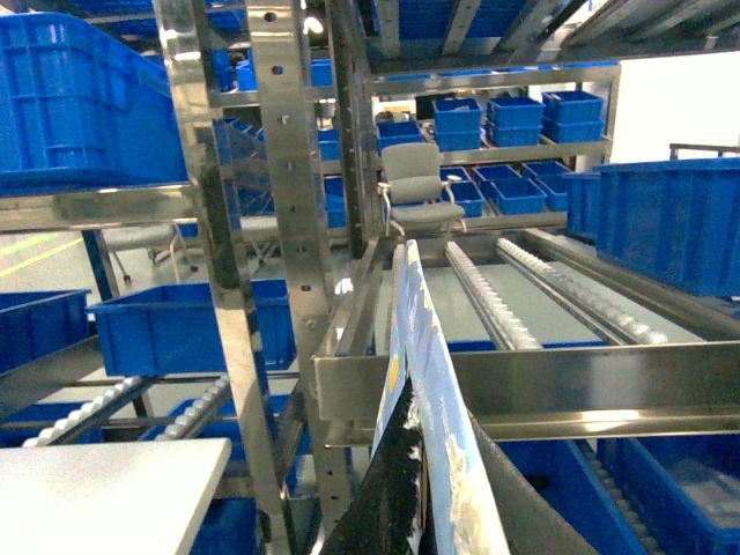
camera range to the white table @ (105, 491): 56.5 cm.
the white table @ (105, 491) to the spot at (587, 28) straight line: 123.1 cm.
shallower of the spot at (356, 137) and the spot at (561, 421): The spot at (561, 421).
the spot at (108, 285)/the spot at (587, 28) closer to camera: The spot at (587, 28).
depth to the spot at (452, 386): 8.1 cm.
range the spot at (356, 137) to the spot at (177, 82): 65.8 cm.
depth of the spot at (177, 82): 46.3 cm.
